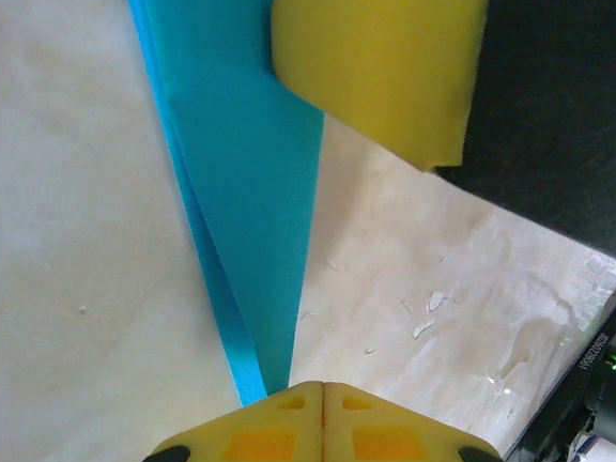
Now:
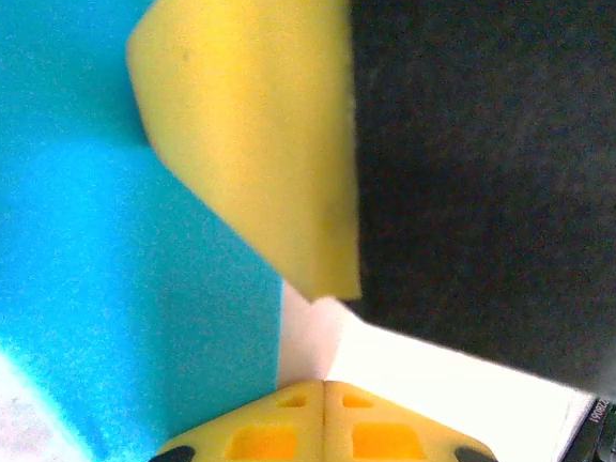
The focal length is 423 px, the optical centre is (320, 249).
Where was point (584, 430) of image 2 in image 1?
[571, 375]
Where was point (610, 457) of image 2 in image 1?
[596, 405]
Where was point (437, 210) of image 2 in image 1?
moved
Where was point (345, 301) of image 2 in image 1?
moved
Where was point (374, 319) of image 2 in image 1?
on the gripper
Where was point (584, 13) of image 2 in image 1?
out of view
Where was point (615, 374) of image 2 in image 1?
out of view
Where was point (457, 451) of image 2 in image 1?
on the gripper
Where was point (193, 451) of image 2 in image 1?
on the gripper
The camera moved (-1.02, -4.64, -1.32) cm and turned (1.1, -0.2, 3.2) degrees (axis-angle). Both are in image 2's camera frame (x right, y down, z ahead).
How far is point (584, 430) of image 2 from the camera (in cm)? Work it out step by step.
In image 1: (571, 375)
Lens distortion: small
Without the rotation = (571, 375) rotated by (-1.1, 0.2, -3.2) degrees = (581, 370)
Parallax in y = 370 - 430 = -60 px
Pixels from centre = 370 - 249 = 121 px
Depth = (focal length × move down - pixels from centre × move ahead) / parallax = (423 × (-4.64) - 121 × (-1.32)) / (-60) = (-1962.72 - (-159.72)) / (-60) = -1803 / (-60) = 30.1 cm
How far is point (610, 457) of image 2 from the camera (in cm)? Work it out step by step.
In image 1: (596, 405)
Lens distortion: small
Without the rotation = (596, 405) rotated by (-1.1, 0.2, -3.2) degrees = (609, 399)
Parallax in y = 399 - 457 = -58 px
Pixels from centre = 399 - 249 = 150 px
Depth = (focal length × move down - pixels from centre × move ahead) / parallax = (423 × (-4.64) - 150 × (-1.32)) / (-58) = (-1962.72 - (-198)) / (-58) = -1764.72 / (-58) = 30.4 cm
